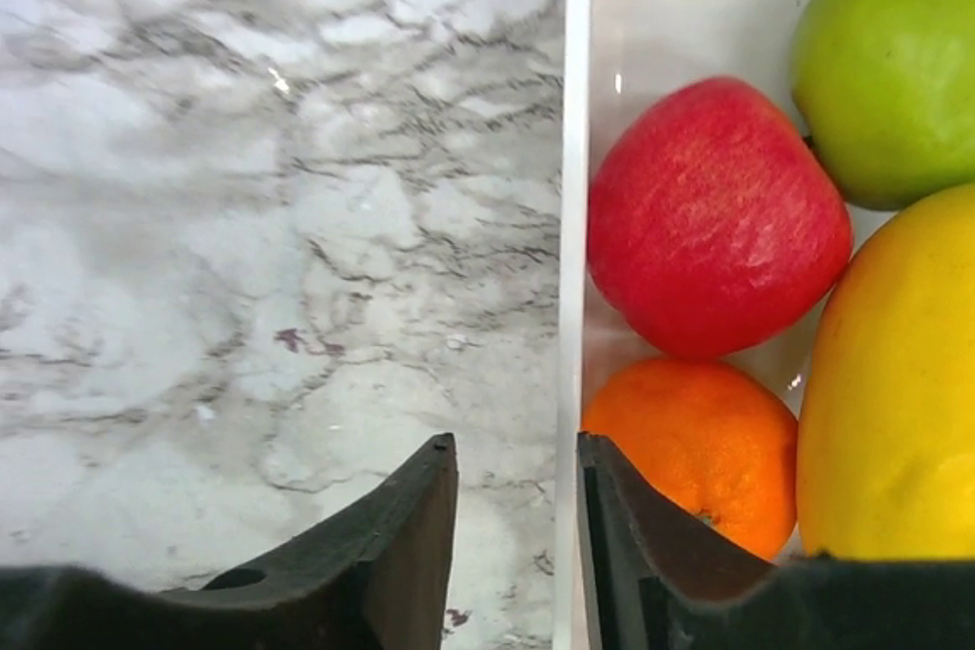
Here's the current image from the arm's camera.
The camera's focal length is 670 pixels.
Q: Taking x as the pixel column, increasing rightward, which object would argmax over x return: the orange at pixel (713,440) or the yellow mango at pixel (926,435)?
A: The yellow mango.
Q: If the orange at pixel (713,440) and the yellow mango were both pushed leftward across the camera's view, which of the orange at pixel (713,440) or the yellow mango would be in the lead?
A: The orange.
